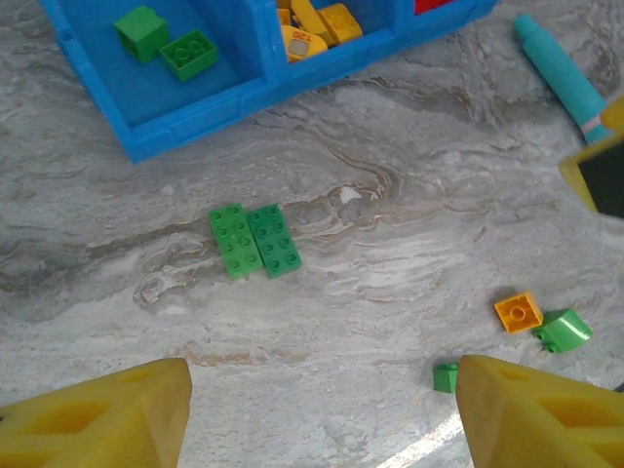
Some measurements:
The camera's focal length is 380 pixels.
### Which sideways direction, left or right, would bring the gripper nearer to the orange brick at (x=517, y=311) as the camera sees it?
Right.

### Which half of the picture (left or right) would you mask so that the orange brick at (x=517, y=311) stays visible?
Left.

